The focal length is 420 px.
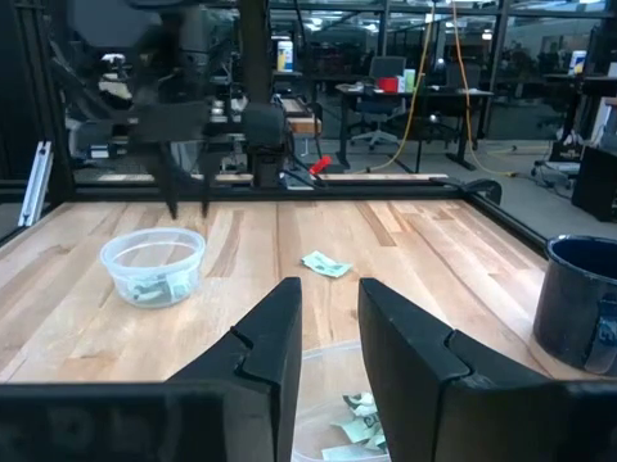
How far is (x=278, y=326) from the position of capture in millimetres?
77

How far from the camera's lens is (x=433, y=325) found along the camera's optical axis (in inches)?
3.10

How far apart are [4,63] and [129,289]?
373.4cm

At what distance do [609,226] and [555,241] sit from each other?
3135 millimetres

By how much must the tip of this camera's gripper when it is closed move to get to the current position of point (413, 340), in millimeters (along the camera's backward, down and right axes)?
(36, 1, 10)

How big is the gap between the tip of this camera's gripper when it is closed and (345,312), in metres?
0.32

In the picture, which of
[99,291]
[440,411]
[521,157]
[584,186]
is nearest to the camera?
[440,411]

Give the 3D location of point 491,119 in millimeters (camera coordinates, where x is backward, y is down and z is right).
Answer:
(-4397, -1162, 1912)

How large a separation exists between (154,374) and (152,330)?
0.06 m

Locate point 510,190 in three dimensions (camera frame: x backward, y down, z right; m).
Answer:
(-3.553, -0.342, 1.705)

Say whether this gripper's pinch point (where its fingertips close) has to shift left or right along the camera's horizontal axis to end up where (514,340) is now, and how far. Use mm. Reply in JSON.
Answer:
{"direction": "right", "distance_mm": 184}

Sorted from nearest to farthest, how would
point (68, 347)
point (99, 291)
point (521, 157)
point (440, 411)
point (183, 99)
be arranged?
point (440, 411), point (183, 99), point (68, 347), point (99, 291), point (521, 157)

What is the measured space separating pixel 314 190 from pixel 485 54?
3.95 m

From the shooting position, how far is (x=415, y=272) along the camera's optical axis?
511 millimetres

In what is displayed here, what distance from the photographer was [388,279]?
495mm

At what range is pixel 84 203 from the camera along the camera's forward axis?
0.72 metres

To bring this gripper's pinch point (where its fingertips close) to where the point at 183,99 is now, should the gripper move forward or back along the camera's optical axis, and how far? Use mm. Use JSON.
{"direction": "forward", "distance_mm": 222}

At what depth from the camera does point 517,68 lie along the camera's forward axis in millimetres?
4033

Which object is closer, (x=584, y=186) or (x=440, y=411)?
(x=440, y=411)

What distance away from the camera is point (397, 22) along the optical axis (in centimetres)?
388.6

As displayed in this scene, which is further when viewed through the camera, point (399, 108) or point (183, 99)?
point (399, 108)

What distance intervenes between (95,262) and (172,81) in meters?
0.30

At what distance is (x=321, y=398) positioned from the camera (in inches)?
12.53

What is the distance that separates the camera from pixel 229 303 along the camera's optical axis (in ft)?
1.43

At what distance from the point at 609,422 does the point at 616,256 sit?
0.44 metres

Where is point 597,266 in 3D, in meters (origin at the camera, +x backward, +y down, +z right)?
(-0.395, 0.033, 0.270)
